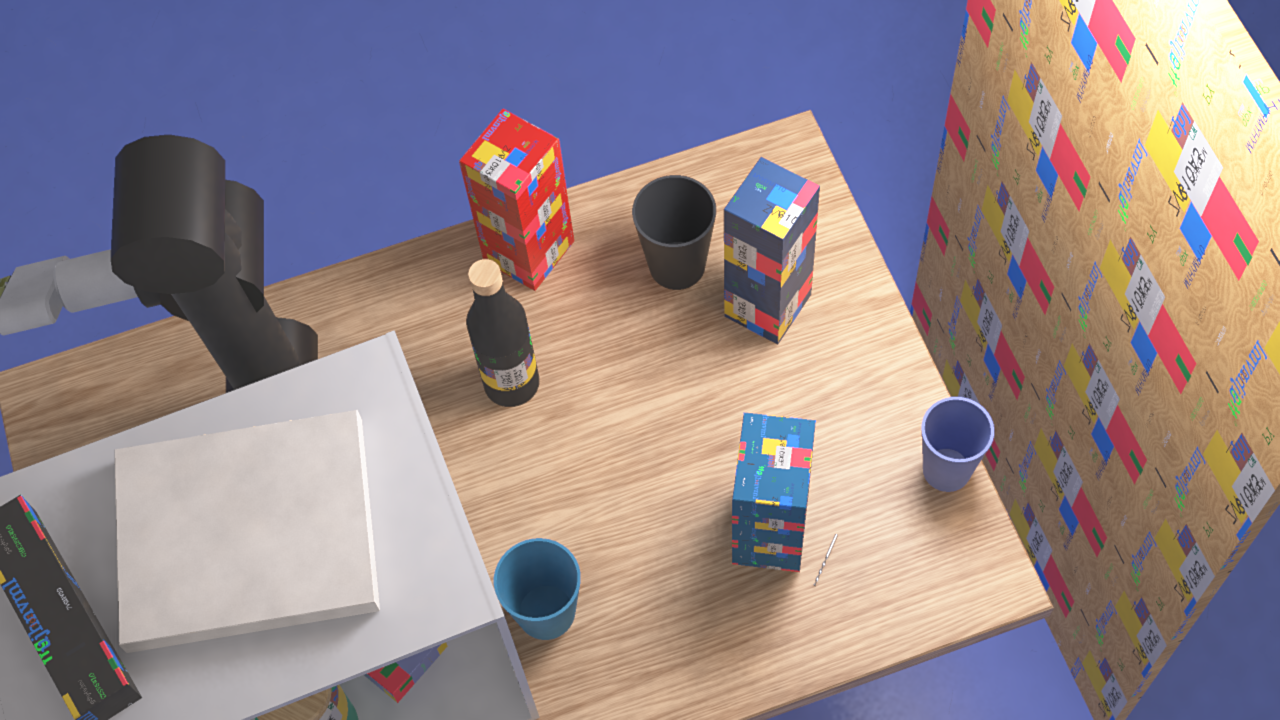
camera to the bottle at pixel x=500, y=339 distance pls
(Unit: centimeters) Roughly is fine. Say it as you would aloud. -> one hundred seventy-four centimetres
depth of the cup at pixel x=954, y=439
(Unit: centimeters) Roughly is fine. Say it as you would aloud. -> one hundred eighty centimetres
Please tell me the depth of pixel x=439, y=288 as seen from the camera. (Unit: centimeters) Roughly is fine. Say it as you would aloud. -> one hundred ninety-four centimetres
